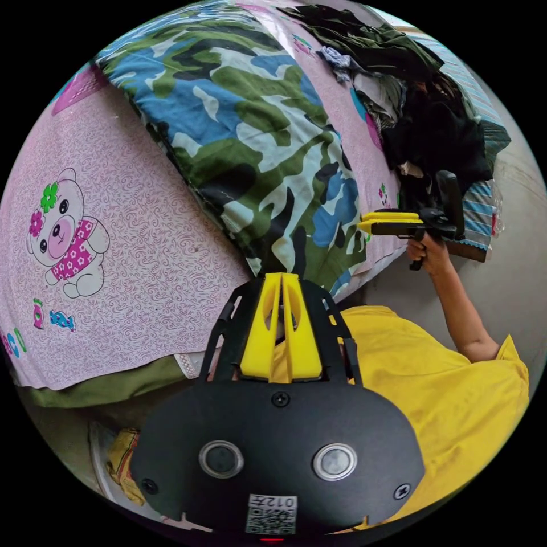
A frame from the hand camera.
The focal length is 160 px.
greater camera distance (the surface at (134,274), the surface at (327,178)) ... the surface at (327,178)
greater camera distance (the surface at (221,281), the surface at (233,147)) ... the surface at (221,281)
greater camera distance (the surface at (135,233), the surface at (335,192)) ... the surface at (335,192)
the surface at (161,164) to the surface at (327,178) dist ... 212 millimetres
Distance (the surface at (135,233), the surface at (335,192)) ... 263 millimetres
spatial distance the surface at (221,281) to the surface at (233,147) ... 135 millimetres
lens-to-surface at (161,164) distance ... 103 millimetres
